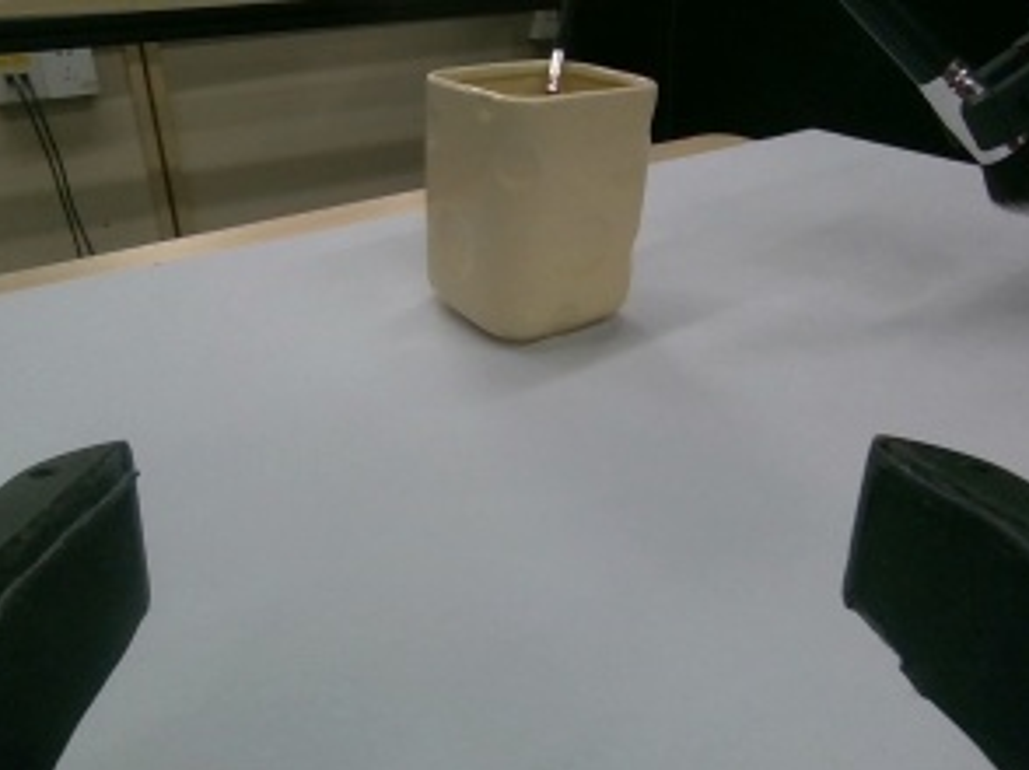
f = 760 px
### Longest visible extent of the cup located at <537, 152>? Round it.
0.14 m

### Does the cup located at <537, 152> fit in 0.06 m of space side to side? Answer yes or no.
No

### For this image, determine the depth of the cup located at <537, 152>. Round it.
0.30 m

